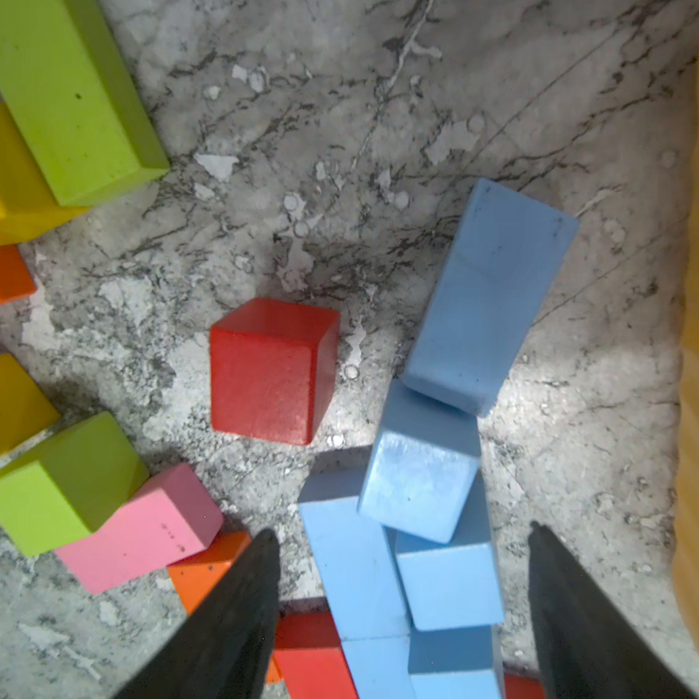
Q: Find the gripper displacement, left-right and up-down in the camera view, that aligns it with the blue cube at (x=454, y=659). Report lengths in inches. Round it. Format: JSON Positive means right and up.
A: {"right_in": 1, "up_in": -3}
Q: Say whether the red cube at (x=272, y=342) is left of the gripper. Format: JSON
A: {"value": true}
Q: On which side, left or right, of the fingers is the light blue block at (x=450, y=581)? Format: JSON
A: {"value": "right"}
